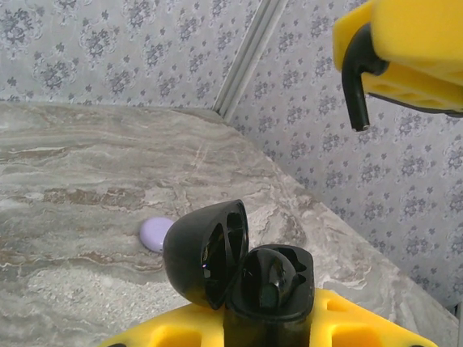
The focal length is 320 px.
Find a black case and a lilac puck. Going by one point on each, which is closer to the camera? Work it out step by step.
Black case: at (269, 323), depth ≈ 6.4 cm
Lilac puck: at (156, 231), depth ≈ 37.3 cm
Depths: 6.4 < 37.3
Closer: black case
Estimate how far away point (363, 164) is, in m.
0.715
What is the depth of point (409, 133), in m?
0.652
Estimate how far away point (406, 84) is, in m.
0.113
